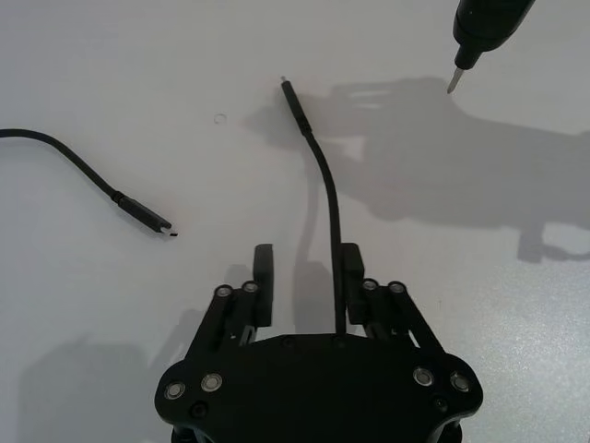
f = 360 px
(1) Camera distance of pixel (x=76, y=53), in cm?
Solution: That's 24.1 cm.
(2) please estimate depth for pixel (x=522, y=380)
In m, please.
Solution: 0.174 m or so.
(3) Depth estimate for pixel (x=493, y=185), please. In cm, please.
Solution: Around 22.4 cm.
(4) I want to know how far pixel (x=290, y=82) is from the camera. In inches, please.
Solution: The camera is 9.3 in from pixel (x=290, y=82).
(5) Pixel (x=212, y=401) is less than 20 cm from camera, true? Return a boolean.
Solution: true
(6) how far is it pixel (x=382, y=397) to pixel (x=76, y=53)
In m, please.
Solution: They're about 0.275 m apart.
